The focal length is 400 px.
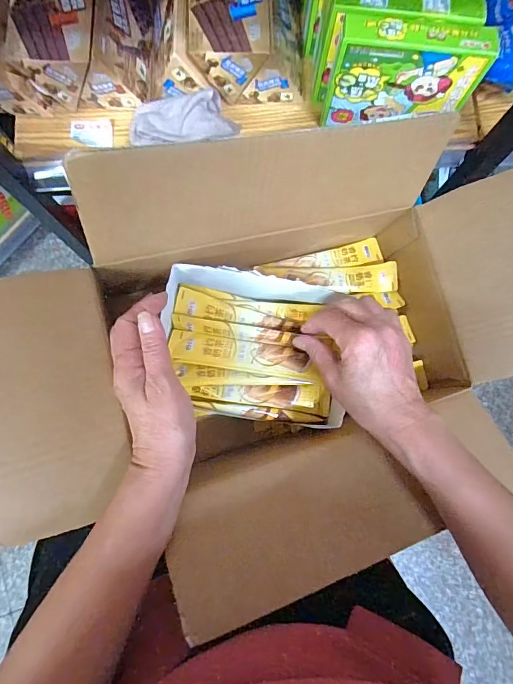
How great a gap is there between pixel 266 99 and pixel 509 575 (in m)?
0.612

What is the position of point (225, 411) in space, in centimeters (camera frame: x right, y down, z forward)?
(-3.2, 7.2, 41.2)

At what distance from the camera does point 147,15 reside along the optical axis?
1.909 feet

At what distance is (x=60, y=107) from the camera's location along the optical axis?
22.06 inches

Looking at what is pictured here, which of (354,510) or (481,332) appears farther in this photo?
(481,332)

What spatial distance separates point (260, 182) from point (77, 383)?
0.220 metres

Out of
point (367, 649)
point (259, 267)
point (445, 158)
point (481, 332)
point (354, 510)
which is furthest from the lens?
point (445, 158)

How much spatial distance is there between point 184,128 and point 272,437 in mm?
409

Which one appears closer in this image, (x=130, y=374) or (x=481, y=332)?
(x=130, y=374)

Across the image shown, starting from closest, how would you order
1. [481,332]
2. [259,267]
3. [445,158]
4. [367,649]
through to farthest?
[367,649] < [481,332] < [259,267] < [445,158]

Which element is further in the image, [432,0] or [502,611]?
[432,0]

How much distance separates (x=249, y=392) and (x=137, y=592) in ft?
0.652

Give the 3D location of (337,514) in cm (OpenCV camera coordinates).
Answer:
(7.0, 14.8, 34.3)

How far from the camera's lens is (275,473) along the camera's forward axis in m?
0.347

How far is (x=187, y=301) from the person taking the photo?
1.406 feet

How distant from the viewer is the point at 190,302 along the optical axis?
1.409ft

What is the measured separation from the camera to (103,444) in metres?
0.316

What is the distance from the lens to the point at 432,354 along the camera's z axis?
1.563 feet

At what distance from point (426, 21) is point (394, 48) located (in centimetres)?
4.8

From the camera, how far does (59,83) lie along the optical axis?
52.0 cm

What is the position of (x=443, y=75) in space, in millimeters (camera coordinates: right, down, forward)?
(220, -314, 470)

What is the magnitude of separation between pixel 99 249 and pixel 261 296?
158mm

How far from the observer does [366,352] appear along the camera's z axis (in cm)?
31.4
